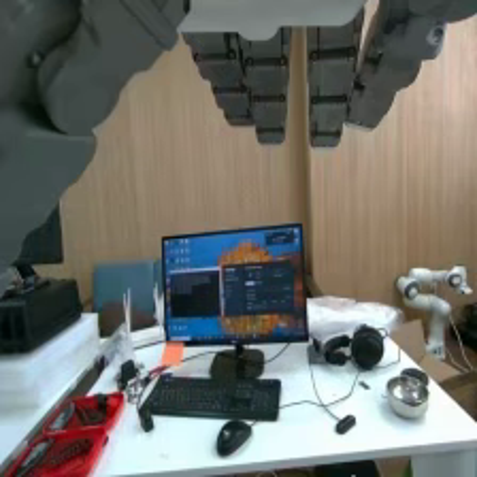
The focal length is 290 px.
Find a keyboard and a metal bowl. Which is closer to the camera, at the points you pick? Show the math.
Keyboard: pixel (250, 399), depth ≈ 91.7 cm
Metal bowl: pixel (407, 397), depth ≈ 80.4 cm
Comparison: 80.4 < 91.7
Closer: metal bowl
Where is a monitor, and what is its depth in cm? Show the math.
Pixel: (237, 288)
Edges: (165, 298), (306, 291)
Apparent size = √((306 - 165)² + (298 - 291)²) = 141 px
Actual size ≈ 53.4 cm
Depth = focal length · actual size / apparent size = 290 · 53.4 / 141 = 109.8 cm
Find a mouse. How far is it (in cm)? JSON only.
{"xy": [235, 435], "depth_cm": 76.6}
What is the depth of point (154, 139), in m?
2.714
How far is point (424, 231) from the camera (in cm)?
262.5
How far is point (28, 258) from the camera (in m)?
1.113
